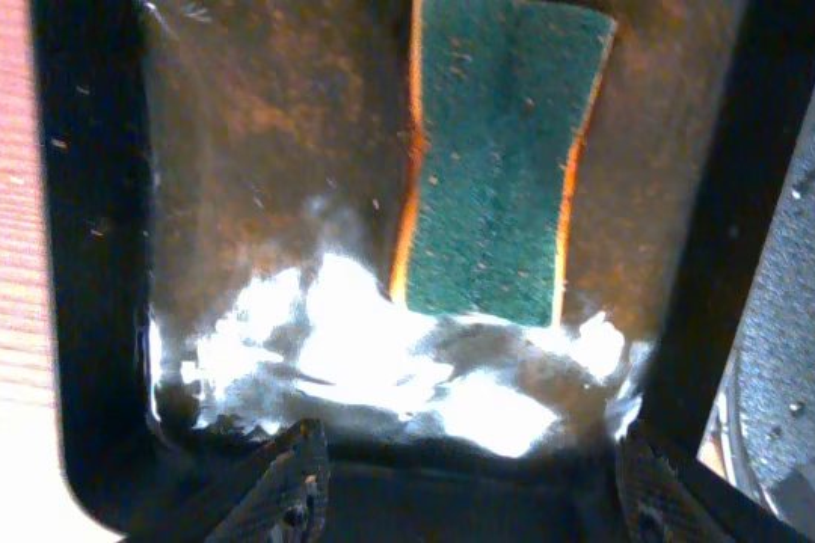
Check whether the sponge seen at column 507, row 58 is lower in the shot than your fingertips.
No.
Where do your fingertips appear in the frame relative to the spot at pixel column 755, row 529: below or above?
In the frame, the fingertips are above the spot at pixel column 755, row 529.
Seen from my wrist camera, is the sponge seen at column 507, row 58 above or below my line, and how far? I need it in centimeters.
Should be 6.6 cm up.
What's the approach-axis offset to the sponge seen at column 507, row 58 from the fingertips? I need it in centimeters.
It's 6.4 cm.
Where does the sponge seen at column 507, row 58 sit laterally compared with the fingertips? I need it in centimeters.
It's 0.9 cm right.
